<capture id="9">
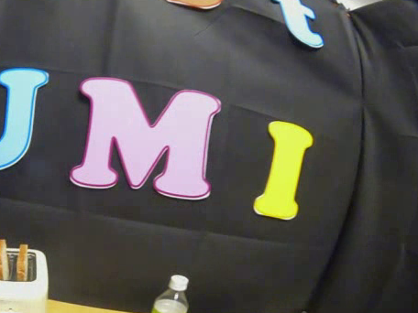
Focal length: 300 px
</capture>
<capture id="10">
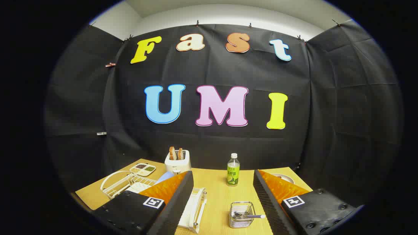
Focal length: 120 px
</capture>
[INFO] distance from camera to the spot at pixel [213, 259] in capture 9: 76.5cm
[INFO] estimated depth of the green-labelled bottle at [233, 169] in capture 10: 51.9cm
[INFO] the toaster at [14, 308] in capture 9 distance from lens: 31.9cm
